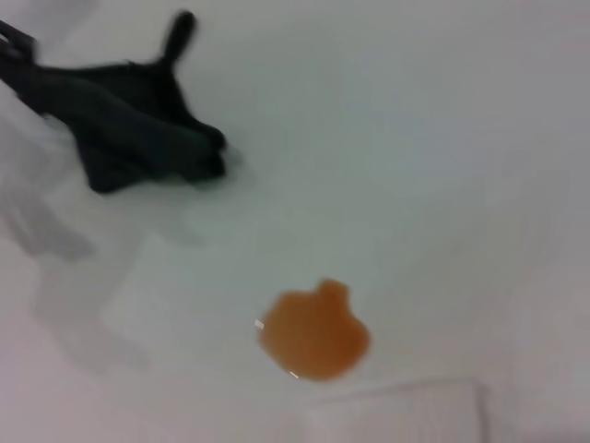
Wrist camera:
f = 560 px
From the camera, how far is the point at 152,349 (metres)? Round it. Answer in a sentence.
The camera is separated from the point at 152,349 by 0.27 m.
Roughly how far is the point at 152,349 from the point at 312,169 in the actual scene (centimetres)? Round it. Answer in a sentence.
The vector from the point at 152,349 to the point at 312,169 has a length of 13 cm.
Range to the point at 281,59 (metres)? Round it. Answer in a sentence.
The camera is separated from the point at 281,59 by 0.36 m.
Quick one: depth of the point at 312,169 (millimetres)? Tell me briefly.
The point at 312,169 is at a depth of 317 mm.
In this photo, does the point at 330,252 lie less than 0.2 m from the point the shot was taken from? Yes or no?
no
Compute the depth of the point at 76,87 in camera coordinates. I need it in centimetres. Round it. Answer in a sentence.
From where the picture was taken, the point at 76,87 is about 32 cm away.
